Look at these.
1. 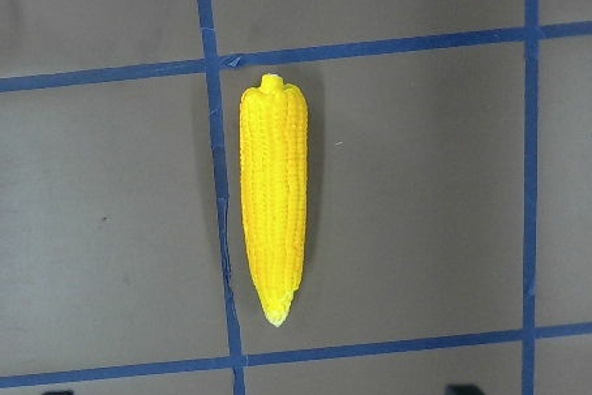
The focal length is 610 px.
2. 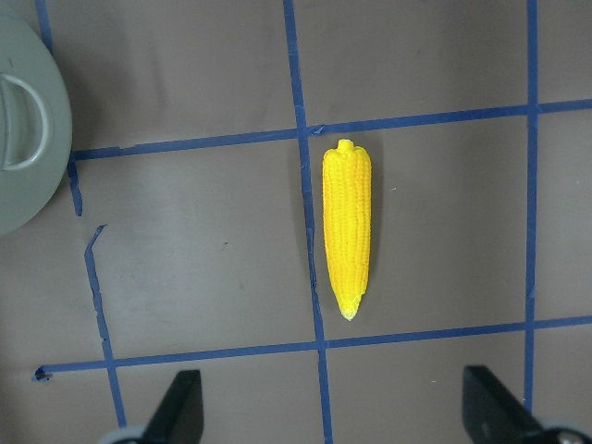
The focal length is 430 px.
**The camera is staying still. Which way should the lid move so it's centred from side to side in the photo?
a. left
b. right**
b. right

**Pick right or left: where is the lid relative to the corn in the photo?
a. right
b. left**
b. left

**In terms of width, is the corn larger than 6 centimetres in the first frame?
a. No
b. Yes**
a. No

